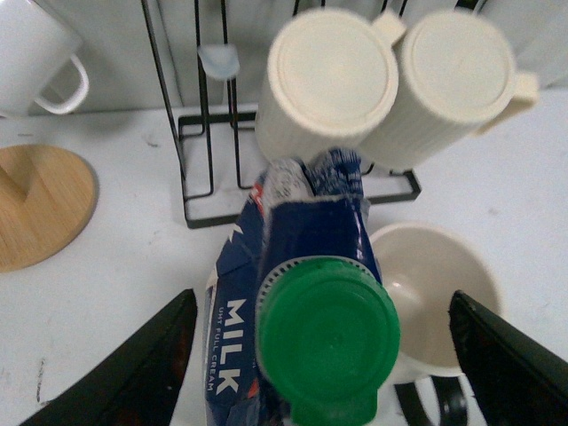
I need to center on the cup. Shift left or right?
right

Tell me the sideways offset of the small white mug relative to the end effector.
left: 157mm

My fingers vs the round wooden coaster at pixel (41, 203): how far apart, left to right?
left: 210mm

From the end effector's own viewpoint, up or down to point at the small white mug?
up

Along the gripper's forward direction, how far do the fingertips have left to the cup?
around 126mm

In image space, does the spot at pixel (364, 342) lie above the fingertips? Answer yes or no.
no

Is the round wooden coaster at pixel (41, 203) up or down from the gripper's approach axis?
down

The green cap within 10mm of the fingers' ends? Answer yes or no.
no

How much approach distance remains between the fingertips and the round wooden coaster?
around 181mm

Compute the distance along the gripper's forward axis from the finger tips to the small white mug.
around 150mm

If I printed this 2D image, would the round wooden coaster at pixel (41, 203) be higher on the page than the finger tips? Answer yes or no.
yes

